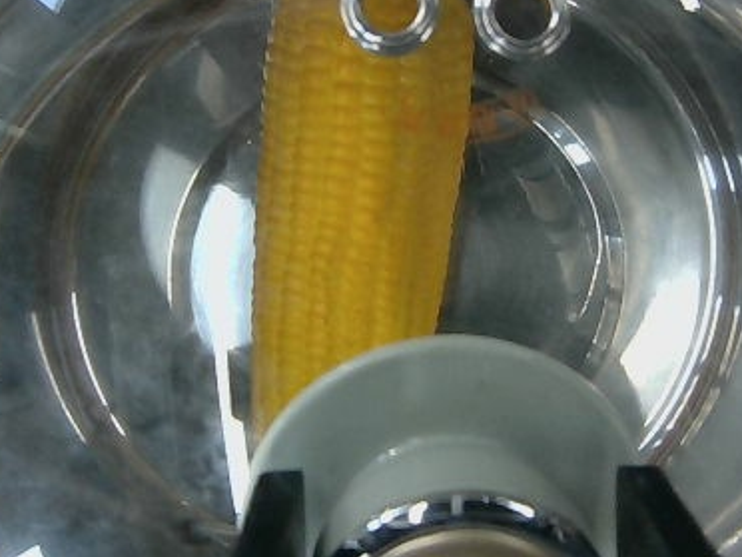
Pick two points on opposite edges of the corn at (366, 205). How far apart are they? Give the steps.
Actual size ≈ 4.8 cm
Endpoints: (259, 199), (454, 211)
Size in the image = √((454 − 259)² + (211 − 199)²) = 195 px
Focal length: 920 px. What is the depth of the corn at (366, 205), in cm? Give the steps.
Distance from the camera = focal length × actual size ÷ size in the image = 920 × 4.8 ÷ 195 = 22.6 cm
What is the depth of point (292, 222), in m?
0.219
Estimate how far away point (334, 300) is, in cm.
22.0
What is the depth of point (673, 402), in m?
0.278
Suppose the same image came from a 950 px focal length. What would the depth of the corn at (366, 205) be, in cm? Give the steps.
Distance from the camera = focal length × actual size ÷ size in the image = 950 × 4.8 ÷ 195 = 23.4 cm
